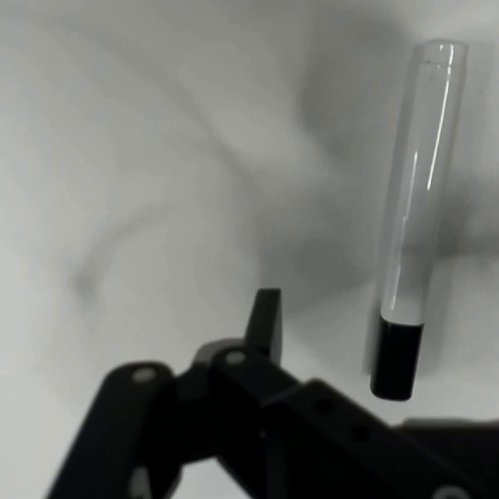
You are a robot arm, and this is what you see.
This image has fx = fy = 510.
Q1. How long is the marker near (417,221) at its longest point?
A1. 14.7 cm.

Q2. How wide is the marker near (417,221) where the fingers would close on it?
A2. 2.2 cm.

